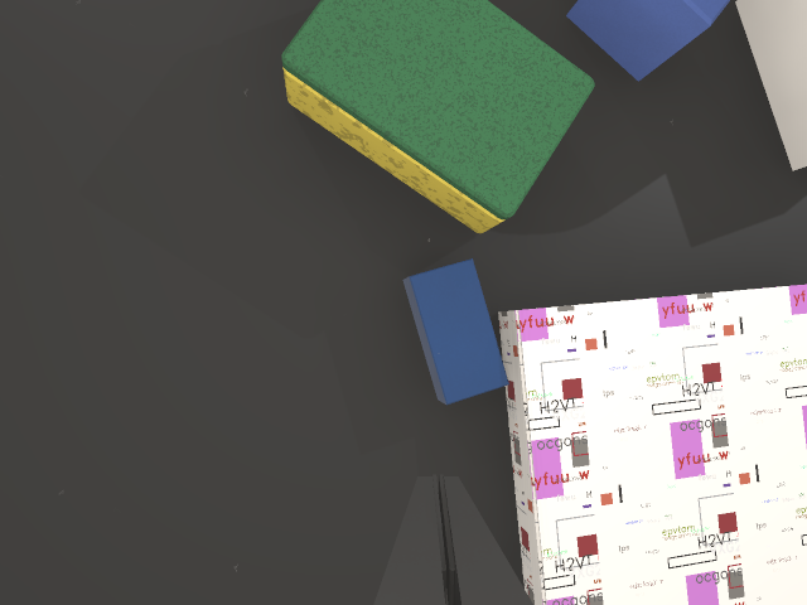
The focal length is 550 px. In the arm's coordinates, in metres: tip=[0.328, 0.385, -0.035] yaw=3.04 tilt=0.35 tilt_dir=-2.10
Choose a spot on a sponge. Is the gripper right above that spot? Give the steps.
Sponge: at (438, 96)
Spot straight below the gripper: (407, 448)
Gap right in the image: about 0.006 m
Gap up in the image: about 0.119 m
Image right, in the arm's axes = (cos(yaw), sin(yaw)) = (cos(3.04), sin(3.04)) = (-0.995, 0.101)
Image up, in the arm's axes = (-sin(yaw), cos(yaw)) = (-0.101, -0.995)
Move = gap right * image right + gap up * image up = 0.006 * (-0.995, 0.101) + 0.119 * (-0.101, -0.995) = (-0.018, -0.118) m
Goal = tip + move = (0.328, 0.385) + (-0.018, -0.118) = (0.310, 0.267) m
Length of the move = sqrt((-0.018)^2 + (-0.118)^2) = 0.119 m
Lined up (within 0.02 m)? 0.119 >= 0.02, so no
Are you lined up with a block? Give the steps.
Block: at (455, 332)
Spot straight below the gripper: (407, 448)
Gap right in the image: about 0.016 m
Gap up in the image: about 0.044 m
Image right, in the arm's axes = (cos(yaw), sin(yaw)) = (cos(3.04), sin(3.04)) = (-0.995, 0.101)
Image up, in the arm's axes = (-sin(yaw), cos(yaw)) = (-0.101, -0.995)
Move = gap right * image right + gap up * image up = 0.016 * (-0.995, 0.101) + 0.044 * (-0.101, -0.995) = (-0.020, -0.042) m
Goal = tip + move = (0.328, 0.385) + (-0.020, -0.042) = (0.308, 0.343) m
Length of the move = sqrt((-0.020)^2 + (-0.042)^2) = 0.047 m
Lined up (within 0.02 m)? 0.047 >= 0.02, so no
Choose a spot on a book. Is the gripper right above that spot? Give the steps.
Book: at (661, 449)
Spot straight below the gripper: (407, 448)
Gap right in the image: about 0.090 m
Gap up in the image: about 0.000 m
Image right, in the arm's axes = (cos(yaw), sin(yaw)) = (cos(3.04), sin(3.04)) = (-0.995, 0.101)
Image up, in the arm's axes = (-sin(yaw), cos(yaw)) = (-0.101, -0.995)
Move = gap right * image right + gap up * image up = 0.090 * (-0.995, 0.101) + 0.000 * (-0.101, -0.995) = (-0.090, 0.009) m
Goal = tip + move = (0.328, 0.385) + (-0.090, 0.009) = (0.238, 0.394) m
Length of the move = sqrt((-0.090)^2 + 0.009^2) = 0.090 m
Lined up (within 0.02 m)? 0.090 >= 0.02, so no
